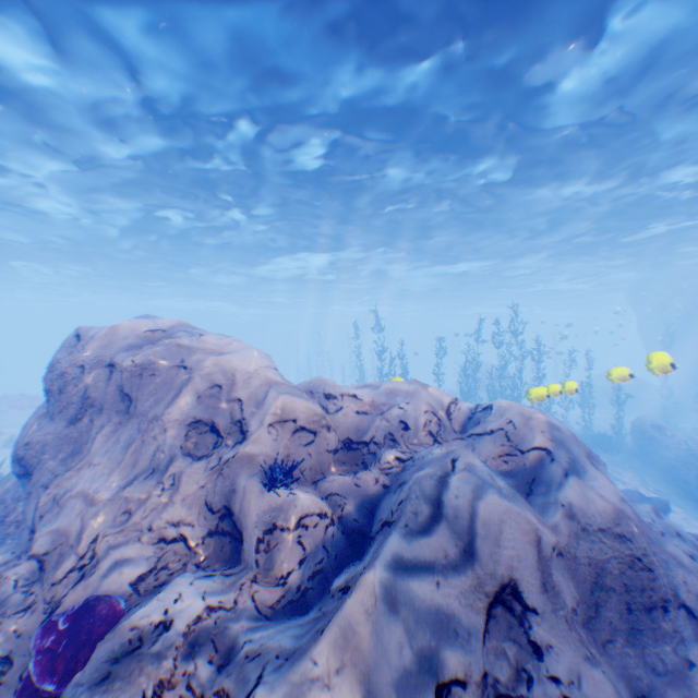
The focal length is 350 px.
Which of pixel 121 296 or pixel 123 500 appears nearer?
pixel 123 500

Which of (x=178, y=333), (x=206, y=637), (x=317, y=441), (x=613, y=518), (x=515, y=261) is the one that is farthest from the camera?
(x=515, y=261)

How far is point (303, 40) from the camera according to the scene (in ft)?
28.6

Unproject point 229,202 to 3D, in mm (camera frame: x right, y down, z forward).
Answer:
(-6165, -7572, 18016)

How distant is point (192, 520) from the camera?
4.78 metres

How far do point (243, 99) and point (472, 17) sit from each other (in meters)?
6.67

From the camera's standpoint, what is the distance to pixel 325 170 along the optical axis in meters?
14.8

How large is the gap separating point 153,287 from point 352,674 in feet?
153

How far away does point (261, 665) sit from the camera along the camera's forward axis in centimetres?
274

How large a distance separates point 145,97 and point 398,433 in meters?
12.5

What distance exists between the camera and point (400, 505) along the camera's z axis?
3900 mm

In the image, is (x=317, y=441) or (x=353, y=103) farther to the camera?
(x=353, y=103)

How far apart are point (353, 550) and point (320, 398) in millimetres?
2570

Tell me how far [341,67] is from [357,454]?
33.1 ft

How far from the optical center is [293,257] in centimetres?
2816

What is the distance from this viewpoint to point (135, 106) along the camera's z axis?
1109 cm

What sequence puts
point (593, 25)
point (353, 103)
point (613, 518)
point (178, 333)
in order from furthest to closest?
1. point (353, 103)
2. point (593, 25)
3. point (178, 333)
4. point (613, 518)

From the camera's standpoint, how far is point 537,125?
38.7 ft

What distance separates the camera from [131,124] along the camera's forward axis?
12.0 m

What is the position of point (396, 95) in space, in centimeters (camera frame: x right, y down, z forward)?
(143, -762, 1048)

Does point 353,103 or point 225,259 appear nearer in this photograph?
point 353,103

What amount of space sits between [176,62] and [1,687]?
41.6 feet

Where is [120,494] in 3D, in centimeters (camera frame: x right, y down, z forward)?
(-329, 210, 502)
